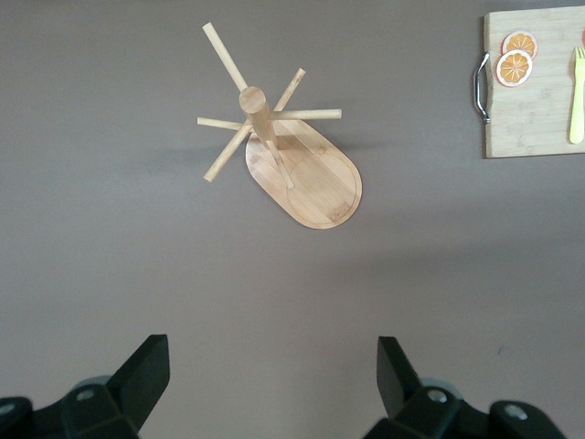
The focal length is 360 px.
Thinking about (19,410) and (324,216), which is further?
(324,216)

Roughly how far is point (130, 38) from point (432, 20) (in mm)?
513

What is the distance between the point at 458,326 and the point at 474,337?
0.037 m

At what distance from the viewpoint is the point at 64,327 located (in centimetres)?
63.4

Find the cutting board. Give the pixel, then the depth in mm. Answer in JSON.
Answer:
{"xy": [535, 91], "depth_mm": 593}

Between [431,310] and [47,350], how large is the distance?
2.300 ft

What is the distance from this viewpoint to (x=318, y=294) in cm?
63.5

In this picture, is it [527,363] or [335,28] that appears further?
[527,363]

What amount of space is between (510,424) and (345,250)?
0.537m

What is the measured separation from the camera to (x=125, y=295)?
0.631 m

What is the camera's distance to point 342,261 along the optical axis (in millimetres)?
630

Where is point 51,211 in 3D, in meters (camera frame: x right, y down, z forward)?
(-0.426, -0.020, 0.614)

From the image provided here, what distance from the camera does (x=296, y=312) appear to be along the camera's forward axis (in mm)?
638

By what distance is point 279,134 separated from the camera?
23.58 inches

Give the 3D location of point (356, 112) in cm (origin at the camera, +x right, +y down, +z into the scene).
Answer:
(10.6, -19.0, 60.8)

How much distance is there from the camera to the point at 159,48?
59.4 centimetres

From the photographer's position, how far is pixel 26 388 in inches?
25.35

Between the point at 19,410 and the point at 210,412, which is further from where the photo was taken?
the point at 210,412
